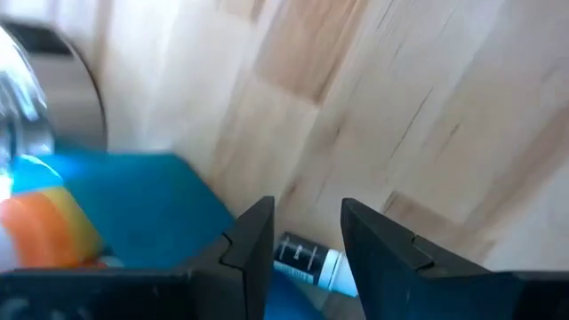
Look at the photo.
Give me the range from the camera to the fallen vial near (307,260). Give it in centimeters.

Around 13.1 centimeters.

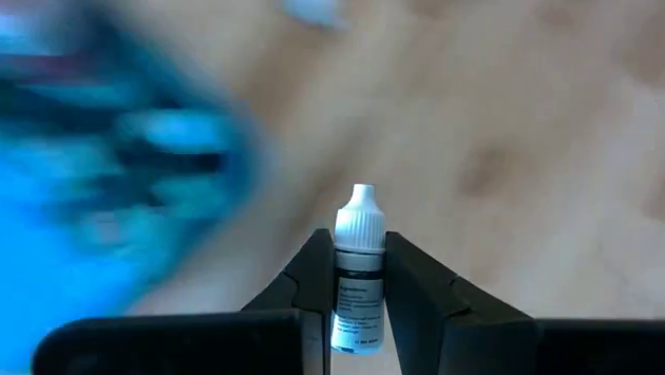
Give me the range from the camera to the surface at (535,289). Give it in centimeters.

Around 19.9 centimeters.

